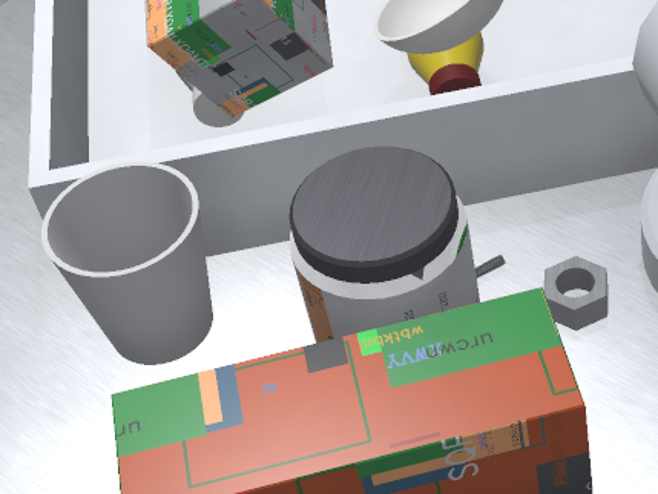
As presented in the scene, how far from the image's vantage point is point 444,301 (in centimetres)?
72.8

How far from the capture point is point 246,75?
2.818 feet

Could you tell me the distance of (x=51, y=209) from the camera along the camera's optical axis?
79.6cm

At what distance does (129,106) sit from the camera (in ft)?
3.169

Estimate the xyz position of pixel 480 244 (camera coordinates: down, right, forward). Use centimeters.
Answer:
(-0.1, 8.2, 84.2)

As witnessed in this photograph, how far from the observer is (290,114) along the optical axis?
36.86 inches

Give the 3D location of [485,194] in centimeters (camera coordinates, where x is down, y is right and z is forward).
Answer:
(-2.9, 8.7, 85.9)

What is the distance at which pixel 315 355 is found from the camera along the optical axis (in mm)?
714

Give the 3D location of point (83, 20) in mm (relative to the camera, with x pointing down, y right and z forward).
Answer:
(-145, -156, 1015)

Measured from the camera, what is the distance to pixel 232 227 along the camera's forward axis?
0.857 m

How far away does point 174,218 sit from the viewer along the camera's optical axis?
822mm

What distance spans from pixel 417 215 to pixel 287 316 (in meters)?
0.141

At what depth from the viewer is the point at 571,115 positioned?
0.824 m
